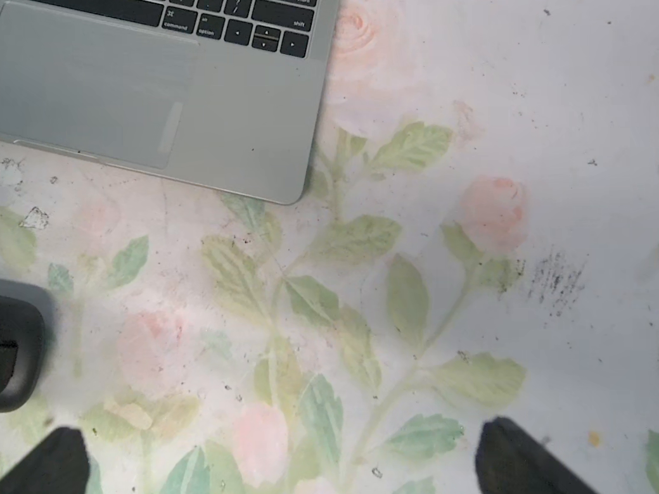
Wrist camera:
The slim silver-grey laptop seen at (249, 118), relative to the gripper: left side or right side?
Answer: left
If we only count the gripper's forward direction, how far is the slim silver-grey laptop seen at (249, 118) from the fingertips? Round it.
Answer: Around 21 centimeters forward.
